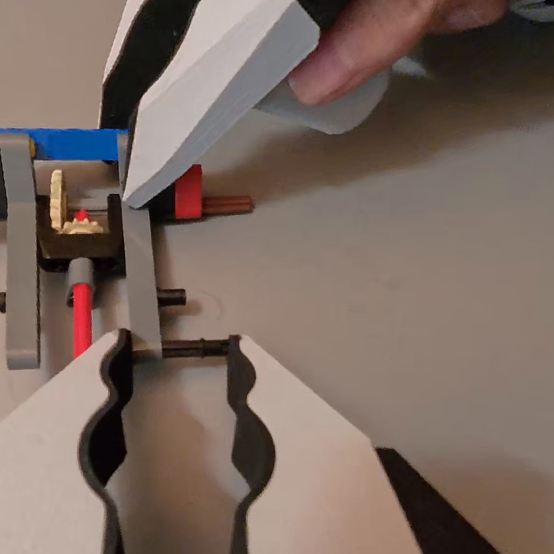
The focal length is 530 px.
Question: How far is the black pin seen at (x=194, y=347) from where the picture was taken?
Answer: 14.2 cm

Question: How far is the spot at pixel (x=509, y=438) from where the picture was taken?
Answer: 15.2 cm

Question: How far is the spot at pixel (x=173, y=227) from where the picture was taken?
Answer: 17.0 cm

